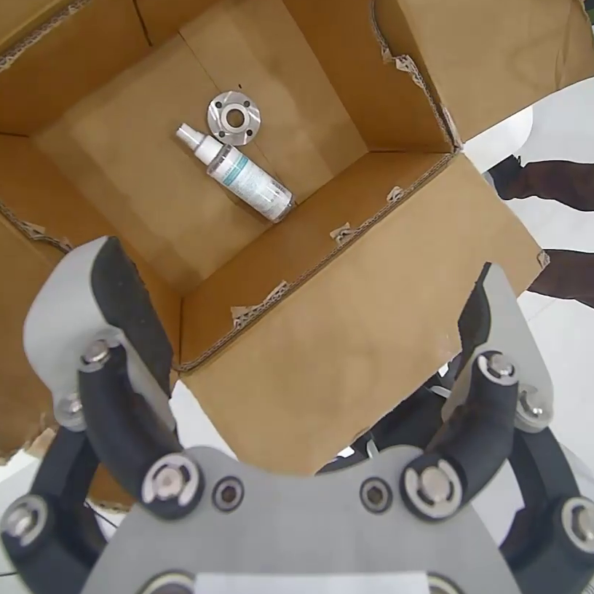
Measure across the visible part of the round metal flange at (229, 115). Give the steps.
Actual size ~ 5.6 cm
Endpoints: (212, 99), (253, 137)
Apparent size = sqrt((253 - 212)**2 + (137 - 99)**2) = 56 px
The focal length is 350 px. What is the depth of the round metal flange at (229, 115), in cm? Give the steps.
Depth = focal length * actual size / apparent size = 350 * 5.6 / 56 = 35.0 cm
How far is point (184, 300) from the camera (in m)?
0.39
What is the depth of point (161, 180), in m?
0.37
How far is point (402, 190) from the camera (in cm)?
28.2
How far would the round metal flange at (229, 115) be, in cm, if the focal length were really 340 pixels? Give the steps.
Depth = focal length * actual size / apparent size = 340 * 5.6 / 56 = 34.0 cm
